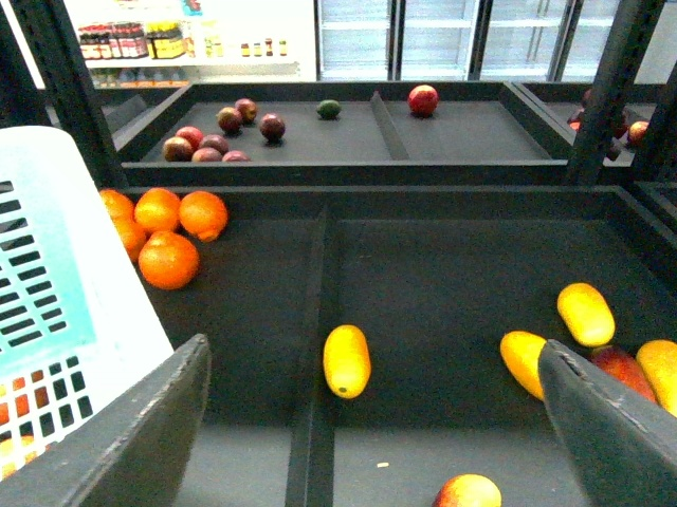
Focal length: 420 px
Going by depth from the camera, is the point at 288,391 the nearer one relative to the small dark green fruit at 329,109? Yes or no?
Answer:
yes
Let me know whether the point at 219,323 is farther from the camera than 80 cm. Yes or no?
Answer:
no
